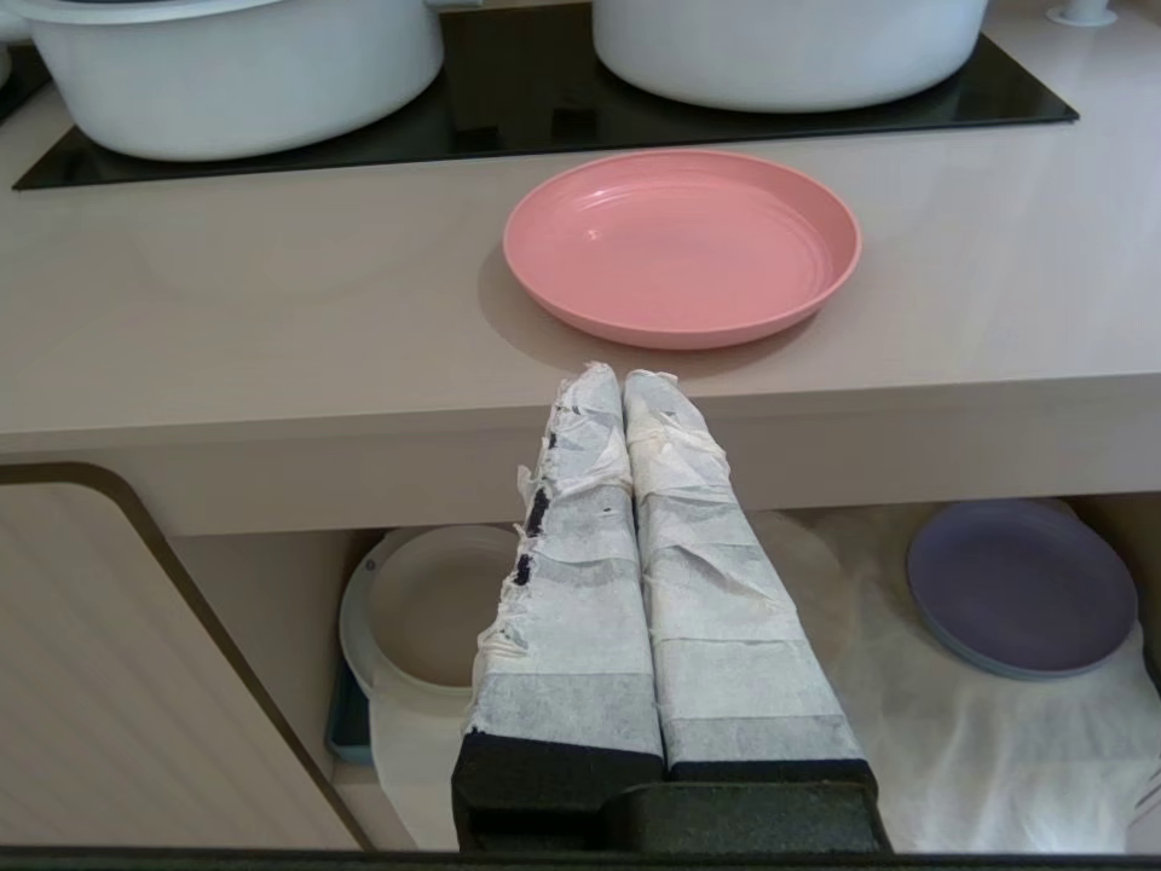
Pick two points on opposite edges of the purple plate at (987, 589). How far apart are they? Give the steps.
Real size: about 19.9 cm
Opposite edges: (908, 589), (1134, 589)
Size in pixels = 1134 - 908 = 226 px
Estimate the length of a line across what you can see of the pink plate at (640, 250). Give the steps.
Real size: about 19.5 cm
Opposite edges: (503, 250), (861, 250)
Size in pixels = 861 - 503 = 358 px
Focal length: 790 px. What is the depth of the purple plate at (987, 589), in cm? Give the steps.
Distance from the camera = focal length * real size / size in pixels = 790 * 19.9 / 226 = 69.6 cm
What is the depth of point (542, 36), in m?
0.75
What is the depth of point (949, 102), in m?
0.60
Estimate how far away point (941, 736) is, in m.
0.71
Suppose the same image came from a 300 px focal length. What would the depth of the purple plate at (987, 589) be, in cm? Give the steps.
Distance from the camera = focal length * real size / size in pixels = 300 * 19.9 / 226 = 26.4 cm
